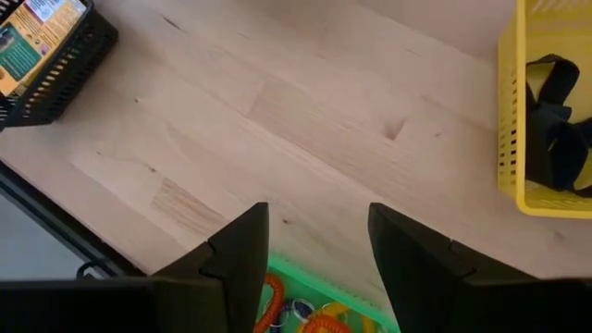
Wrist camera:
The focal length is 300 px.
[request] Is the separation between the yellow bin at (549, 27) and the tool tip below 500 mm?
A) Yes
B) No
[reply] A)
